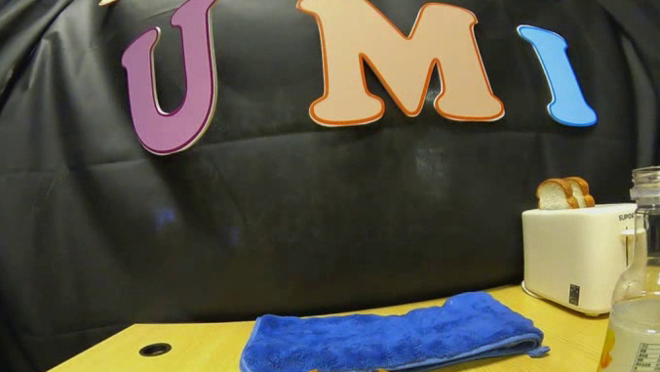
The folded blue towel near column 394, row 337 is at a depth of 28.3 centimetres.
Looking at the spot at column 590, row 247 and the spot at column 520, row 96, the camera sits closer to the spot at column 590, row 247.
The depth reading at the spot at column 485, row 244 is 48.6 centimetres.
